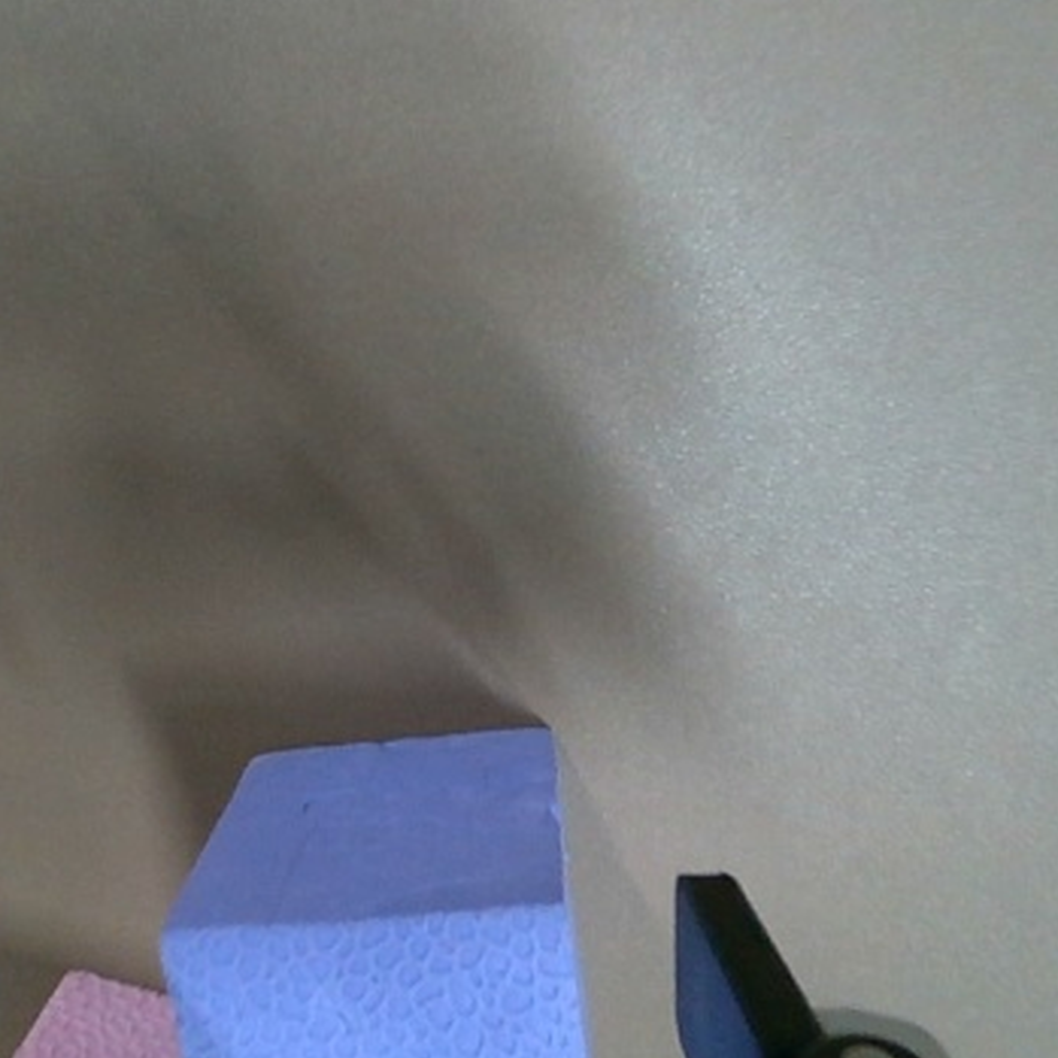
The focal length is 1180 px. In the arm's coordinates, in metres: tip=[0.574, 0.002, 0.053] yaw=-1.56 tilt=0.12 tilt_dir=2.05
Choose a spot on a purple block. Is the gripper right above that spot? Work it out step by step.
Purple block: at (389, 953)
Where the gripper would land: (333, 895)
Gap right in the picture ≈ 0.009 m
Gap up in the picture ≈ -0.004 m
Picture right, in the arm's axes = (cos(yaw), sin(yaw)) = (cos(-1.56), sin(-1.56)) = (0.011, -1.000)
Picture up, in the arm's axes = (-sin(yaw), cos(yaw)) = (1.000, 0.011)
Move = gap right × picture right + gap up × picture up = 0.009 × (0.011, -1.000) + (-0.004) × (1.000, 0.011) = (-0.004, -0.009) m
New position = tip + move = (0.574, 0.002) + (-0.004, -0.009) = (0.570, -0.007) m
Distance to move = √((-0.004)² + (-0.009)²) = 0.010 m
Lined up (within 0.02 m)? 0.010 < 0.02, so yes
